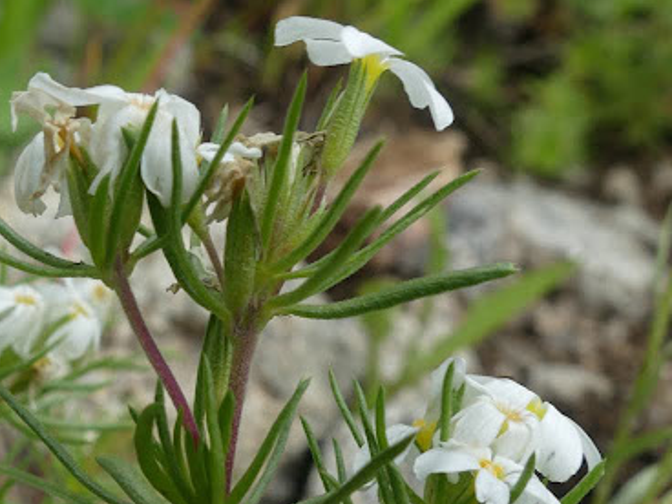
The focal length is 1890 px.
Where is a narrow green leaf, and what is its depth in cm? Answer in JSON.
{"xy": [399, 293], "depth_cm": 12.1}
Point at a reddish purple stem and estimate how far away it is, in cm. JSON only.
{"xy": [152, 349], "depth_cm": 12.7}
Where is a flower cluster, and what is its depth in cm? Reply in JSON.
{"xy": [172, 123], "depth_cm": 11.9}
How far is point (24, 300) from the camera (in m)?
0.160
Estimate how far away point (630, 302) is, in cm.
31.0
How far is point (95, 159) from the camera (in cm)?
12.3
